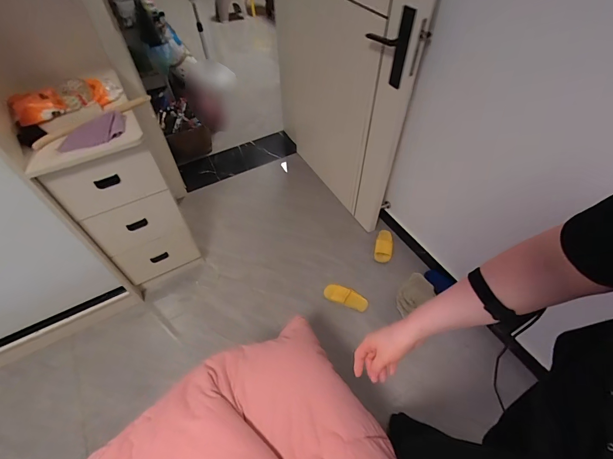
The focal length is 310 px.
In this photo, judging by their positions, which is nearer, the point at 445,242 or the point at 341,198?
the point at 445,242

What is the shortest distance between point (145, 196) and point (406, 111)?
1.057 metres

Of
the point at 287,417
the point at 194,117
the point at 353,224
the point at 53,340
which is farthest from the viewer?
the point at 194,117

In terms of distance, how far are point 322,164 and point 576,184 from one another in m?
1.260

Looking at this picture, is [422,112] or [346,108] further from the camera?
[346,108]

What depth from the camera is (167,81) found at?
190.6 centimetres

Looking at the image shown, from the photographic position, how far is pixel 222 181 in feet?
6.664

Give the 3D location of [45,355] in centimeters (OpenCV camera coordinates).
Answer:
(-106.6, 51.6, 128.2)

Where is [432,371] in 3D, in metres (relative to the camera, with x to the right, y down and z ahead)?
(0.496, 0.560, 1.235)

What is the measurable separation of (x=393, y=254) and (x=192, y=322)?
1.029 metres

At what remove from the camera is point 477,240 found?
111.3 cm

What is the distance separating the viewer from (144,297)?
1469 millimetres

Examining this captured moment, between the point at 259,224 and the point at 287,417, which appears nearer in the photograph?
the point at 287,417

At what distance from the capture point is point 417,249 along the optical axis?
1616mm

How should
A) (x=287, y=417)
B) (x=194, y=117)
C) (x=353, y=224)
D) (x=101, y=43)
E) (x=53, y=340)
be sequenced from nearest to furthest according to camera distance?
(x=287, y=417), (x=101, y=43), (x=53, y=340), (x=353, y=224), (x=194, y=117)

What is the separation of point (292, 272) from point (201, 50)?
6.339 ft

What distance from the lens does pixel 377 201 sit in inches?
67.74

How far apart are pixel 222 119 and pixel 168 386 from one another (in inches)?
66.92

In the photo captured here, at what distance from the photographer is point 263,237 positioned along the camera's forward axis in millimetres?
1777

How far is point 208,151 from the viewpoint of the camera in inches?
85.42

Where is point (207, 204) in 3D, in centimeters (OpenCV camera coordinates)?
(-60.7, -15.6, 192.2)

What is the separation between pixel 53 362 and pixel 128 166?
0.917 meters

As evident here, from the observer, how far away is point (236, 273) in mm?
1596
